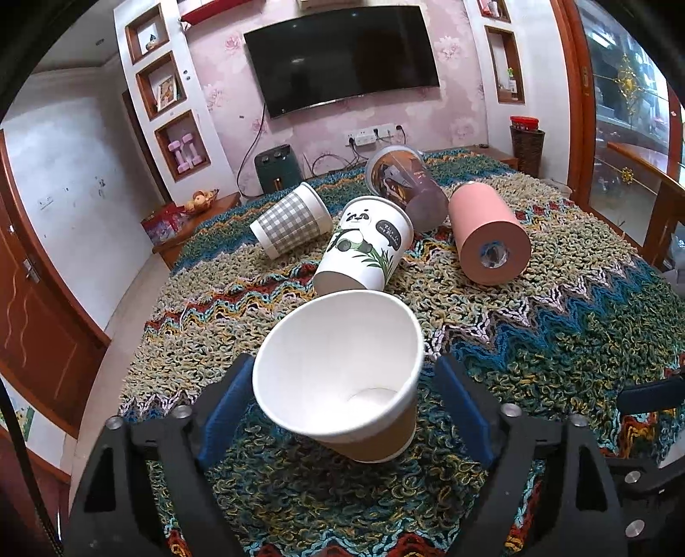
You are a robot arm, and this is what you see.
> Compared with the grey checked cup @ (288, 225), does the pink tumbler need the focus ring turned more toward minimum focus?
yes
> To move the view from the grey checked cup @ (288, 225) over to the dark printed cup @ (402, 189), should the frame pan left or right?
right
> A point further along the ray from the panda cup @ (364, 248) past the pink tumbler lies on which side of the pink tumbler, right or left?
right
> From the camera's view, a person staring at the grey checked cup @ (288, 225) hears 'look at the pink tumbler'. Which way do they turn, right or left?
right
